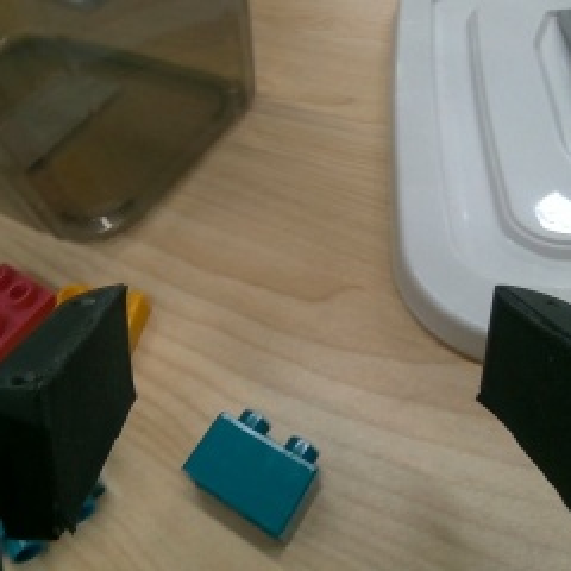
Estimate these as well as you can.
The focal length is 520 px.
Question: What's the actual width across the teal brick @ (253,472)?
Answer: Roughly 2cm.

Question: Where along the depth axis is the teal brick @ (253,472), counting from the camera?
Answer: I'd estimate 13cm.

